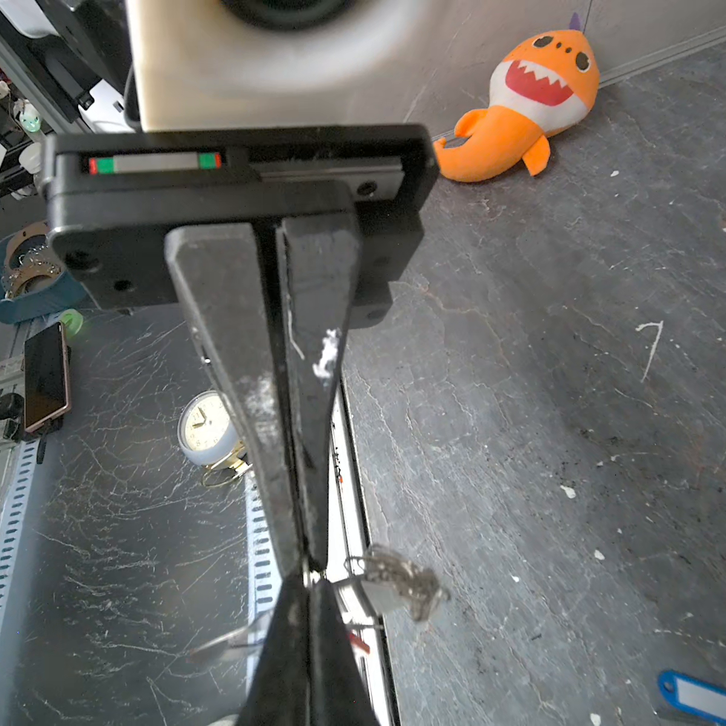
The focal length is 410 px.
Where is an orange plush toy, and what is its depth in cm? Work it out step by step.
Position in the image: (542, 86)
Opposite edges: (490, 79), (556, 133)
Size in pixels = sqrt((556 - 490)**2 + (133 - 79)**2) = 85 px
Real size ~ 10.9 cm
Distance from the camera = focal length * real size / size in pixels = 410 * 10.9 / 85 = 52.6 cm
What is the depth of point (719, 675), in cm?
30.2
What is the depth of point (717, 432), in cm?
36.3
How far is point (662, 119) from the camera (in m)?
0.516
